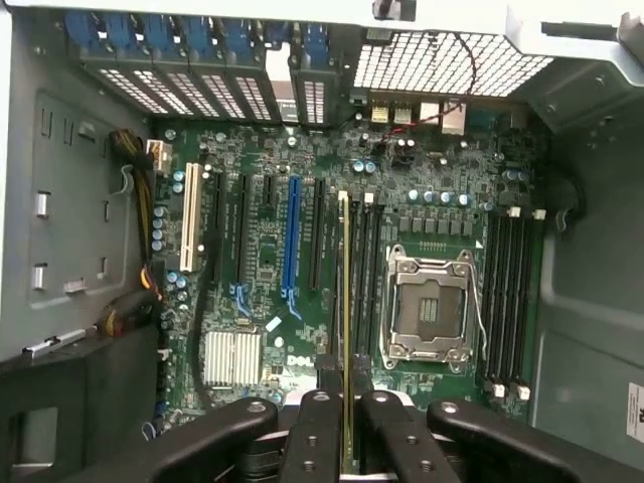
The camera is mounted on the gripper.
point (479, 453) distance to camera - 0.09 metres
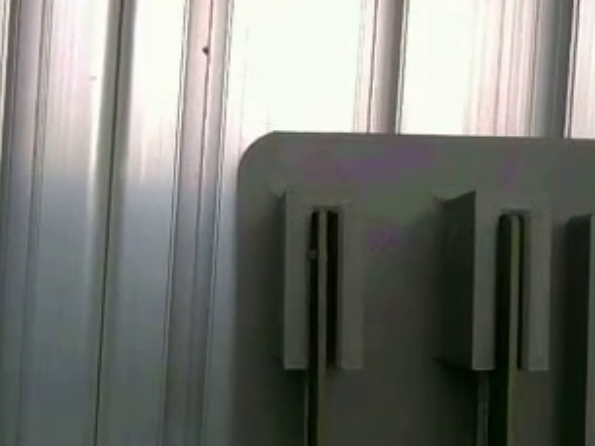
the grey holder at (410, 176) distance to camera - 0.17 metres
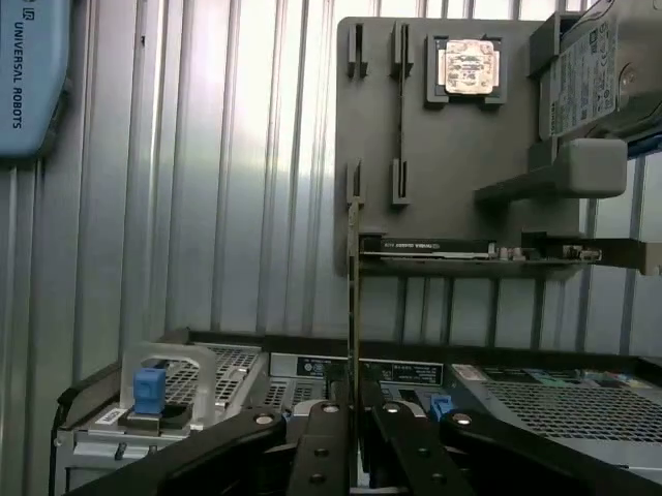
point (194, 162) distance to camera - 0.35 metres
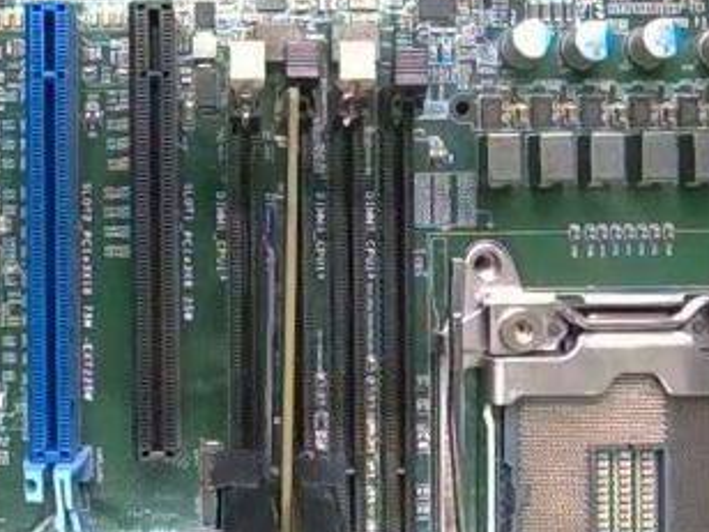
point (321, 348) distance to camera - 0.19 metres
